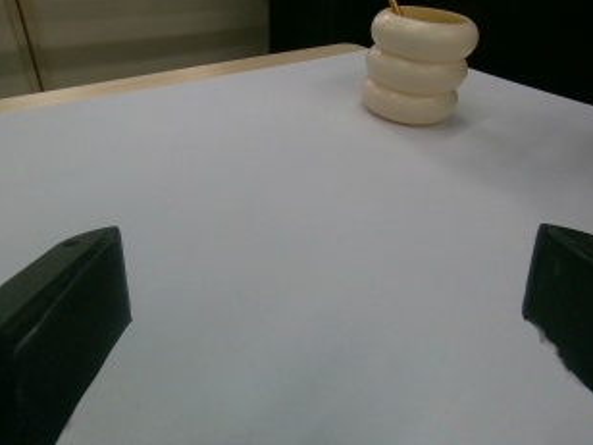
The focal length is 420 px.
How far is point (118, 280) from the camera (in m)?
0.085
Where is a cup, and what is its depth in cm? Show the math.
Position in the image: (426, 39)
Opposite edges: (369, 58), (466, 73)
Span in the image = √((466 − 369)² + (73 − 58)²) = 98 px
True span ≈ 9.6 cm
Depth = focal length × true span / span in the image = 420 × 9.6 / 98 = 41.1 cm
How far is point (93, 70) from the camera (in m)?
1.476
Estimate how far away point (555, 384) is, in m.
0.197
